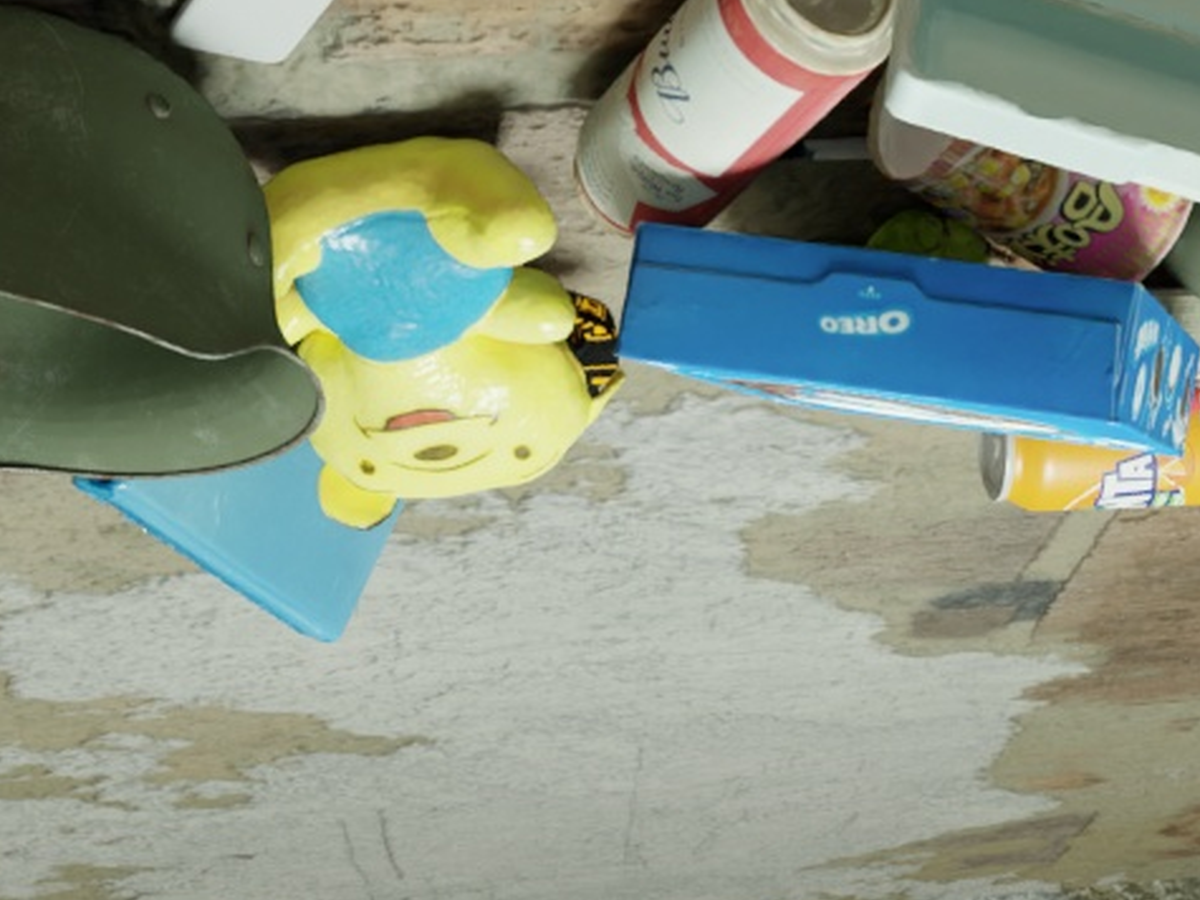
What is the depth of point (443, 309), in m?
0.96
